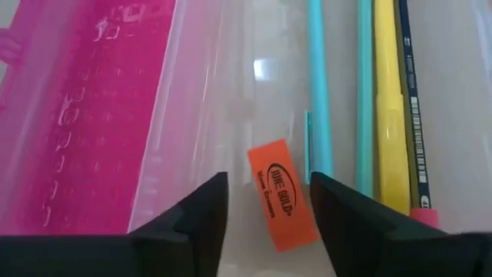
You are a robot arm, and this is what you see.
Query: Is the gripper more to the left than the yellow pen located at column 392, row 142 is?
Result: Yes.
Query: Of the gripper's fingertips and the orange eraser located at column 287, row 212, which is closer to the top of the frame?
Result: The gripper's fingertips.
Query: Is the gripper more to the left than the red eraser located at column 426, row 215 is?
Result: Yes.
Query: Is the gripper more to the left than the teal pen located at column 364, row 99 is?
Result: Yes.
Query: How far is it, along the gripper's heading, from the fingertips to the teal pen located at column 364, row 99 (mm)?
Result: 23 millimeters.
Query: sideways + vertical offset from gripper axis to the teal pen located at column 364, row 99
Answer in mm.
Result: 46 millimeters to the right / 33 millimeters up.
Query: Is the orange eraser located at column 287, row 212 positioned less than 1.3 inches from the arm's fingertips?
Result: Yes.
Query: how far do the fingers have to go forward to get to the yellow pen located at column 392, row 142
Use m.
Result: 0.005 meters.
